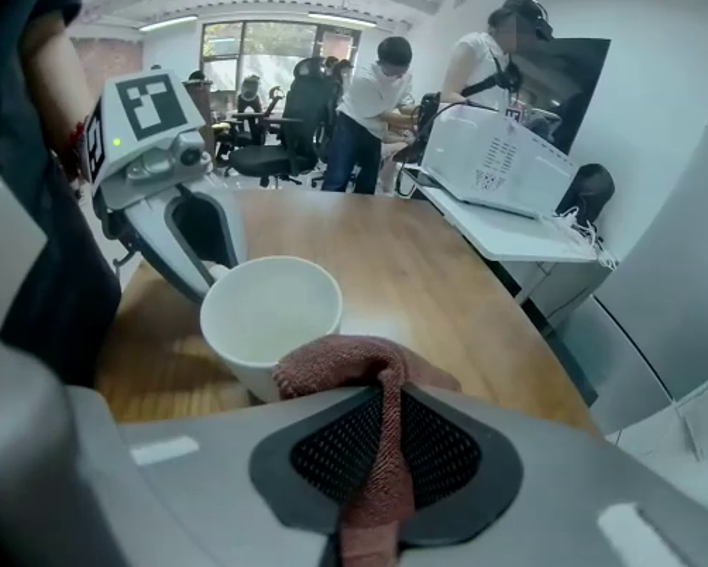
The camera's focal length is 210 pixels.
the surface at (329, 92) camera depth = 48.6 inches.
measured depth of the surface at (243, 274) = 5.7 inches.
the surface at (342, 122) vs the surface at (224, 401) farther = The surface at (342, 122).
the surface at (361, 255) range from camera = 13.5 inches.
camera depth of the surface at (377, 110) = 44.2 inches.
